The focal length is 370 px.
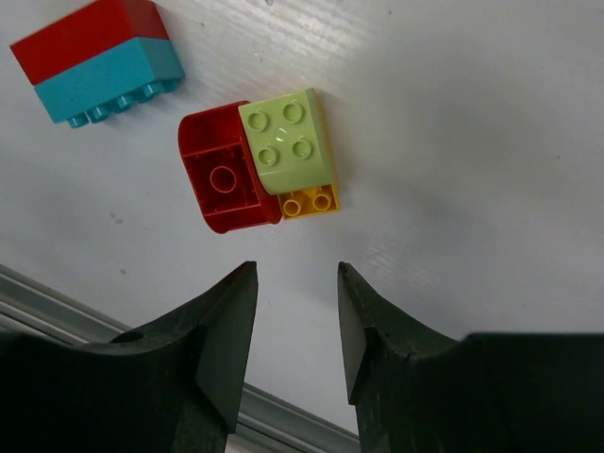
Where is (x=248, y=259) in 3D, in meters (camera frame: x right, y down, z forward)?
(-0.039, 0.023, 0.237)

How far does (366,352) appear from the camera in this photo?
7.7 centimetres

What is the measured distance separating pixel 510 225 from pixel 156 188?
208mm

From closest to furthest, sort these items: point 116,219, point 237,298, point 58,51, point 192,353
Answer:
point 192,353 → point 237,298 → point 58,51 → point 116,219

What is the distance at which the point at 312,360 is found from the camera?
0.862 feet

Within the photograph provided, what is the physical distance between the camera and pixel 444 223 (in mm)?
209

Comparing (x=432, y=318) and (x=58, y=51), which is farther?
(x=432, y=318)

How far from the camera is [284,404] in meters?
0.289

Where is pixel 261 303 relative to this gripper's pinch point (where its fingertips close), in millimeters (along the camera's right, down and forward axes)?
(-27, 35, 101)

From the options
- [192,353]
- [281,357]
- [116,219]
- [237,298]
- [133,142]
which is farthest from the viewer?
[281,357]

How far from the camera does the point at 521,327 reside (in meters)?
0.228

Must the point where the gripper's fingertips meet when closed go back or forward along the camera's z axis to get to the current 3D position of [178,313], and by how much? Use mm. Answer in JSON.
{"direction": "back", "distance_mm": 56}

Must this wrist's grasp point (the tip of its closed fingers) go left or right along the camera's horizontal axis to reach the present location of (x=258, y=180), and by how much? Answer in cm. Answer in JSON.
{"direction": "left", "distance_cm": 1.9}

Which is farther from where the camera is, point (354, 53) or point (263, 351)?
point (263, 351)

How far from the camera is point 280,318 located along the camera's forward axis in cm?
25.2

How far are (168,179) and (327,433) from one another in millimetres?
235

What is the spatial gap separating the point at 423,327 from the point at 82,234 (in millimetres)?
244

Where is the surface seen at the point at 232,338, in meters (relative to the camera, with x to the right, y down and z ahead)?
(-0.023, 0.033, 0.107)

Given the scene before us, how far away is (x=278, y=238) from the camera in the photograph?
22.8 cm

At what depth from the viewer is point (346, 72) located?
18.6 cm

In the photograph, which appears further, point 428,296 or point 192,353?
point 428,296

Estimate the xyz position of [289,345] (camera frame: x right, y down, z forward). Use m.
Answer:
(-0.015, 0.086, 0.261)

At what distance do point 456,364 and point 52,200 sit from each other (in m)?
0.276

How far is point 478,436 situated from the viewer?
3.5 centimetres

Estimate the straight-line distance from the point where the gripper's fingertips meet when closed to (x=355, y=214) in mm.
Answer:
77

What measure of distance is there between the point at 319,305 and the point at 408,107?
0.133 meters

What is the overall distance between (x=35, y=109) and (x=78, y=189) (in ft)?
0.168
